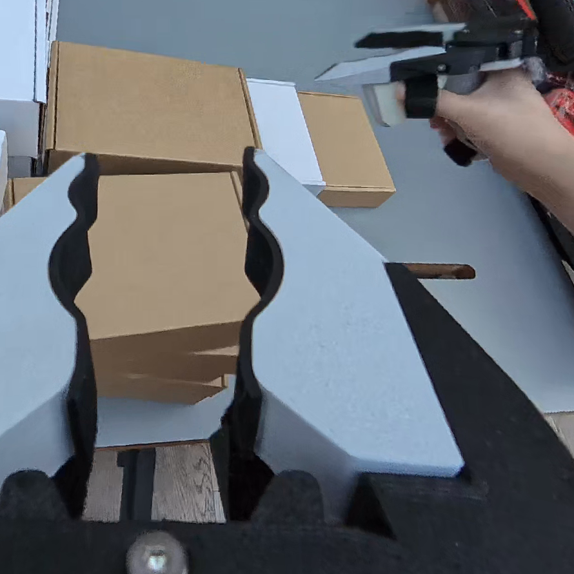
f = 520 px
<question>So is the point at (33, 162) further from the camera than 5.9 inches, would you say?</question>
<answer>yes</answer>
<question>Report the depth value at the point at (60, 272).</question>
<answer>0.090 meters</answer>
